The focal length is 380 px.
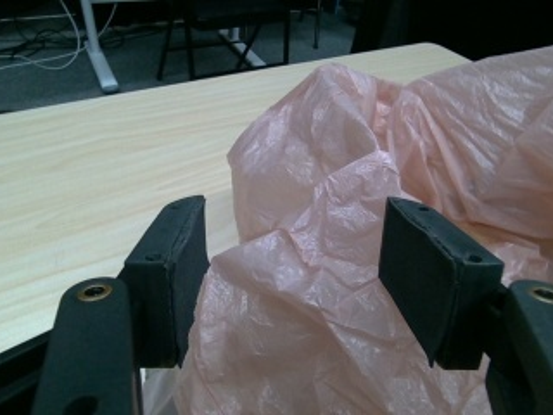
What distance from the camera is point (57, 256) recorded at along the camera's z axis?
267mm

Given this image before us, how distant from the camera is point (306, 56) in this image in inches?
82.55

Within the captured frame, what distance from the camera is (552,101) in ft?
0.502

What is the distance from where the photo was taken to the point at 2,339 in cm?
22.0

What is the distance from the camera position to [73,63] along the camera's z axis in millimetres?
1728

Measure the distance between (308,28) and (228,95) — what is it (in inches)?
86.70

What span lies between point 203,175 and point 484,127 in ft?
0.794

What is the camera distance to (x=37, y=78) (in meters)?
1.597

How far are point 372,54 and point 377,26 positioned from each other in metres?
1.122

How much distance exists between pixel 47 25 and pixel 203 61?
0.806 m

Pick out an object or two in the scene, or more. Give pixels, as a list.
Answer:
- crumpled film (346, 260)

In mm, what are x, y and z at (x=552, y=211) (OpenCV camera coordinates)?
(114, 2, 159)

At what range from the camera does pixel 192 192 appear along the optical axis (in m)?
0.334

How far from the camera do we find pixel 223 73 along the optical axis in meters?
1.823

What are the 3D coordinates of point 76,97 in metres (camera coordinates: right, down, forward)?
(-0.840, -0.462, 1.533)

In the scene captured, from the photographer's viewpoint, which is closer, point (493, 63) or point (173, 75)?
point (493, 63)

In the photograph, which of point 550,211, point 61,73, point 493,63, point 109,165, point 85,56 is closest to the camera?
point 550,211

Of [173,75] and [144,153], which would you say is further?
[173,75]
